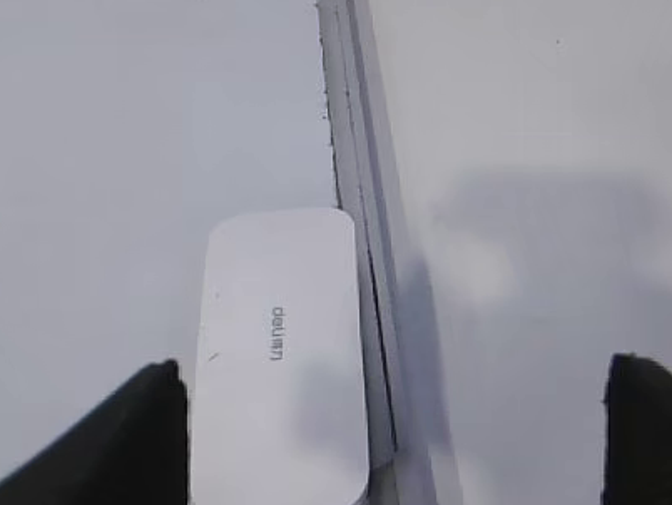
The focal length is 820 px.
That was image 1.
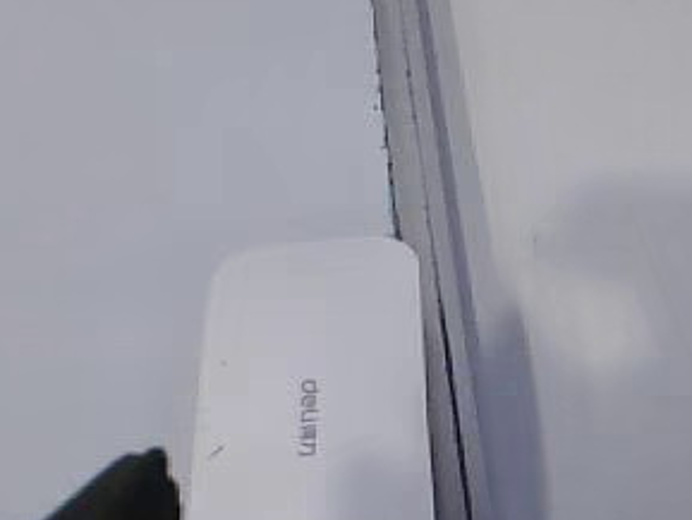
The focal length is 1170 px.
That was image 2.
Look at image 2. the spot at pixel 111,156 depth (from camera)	418 mm
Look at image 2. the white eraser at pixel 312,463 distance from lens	299 mm
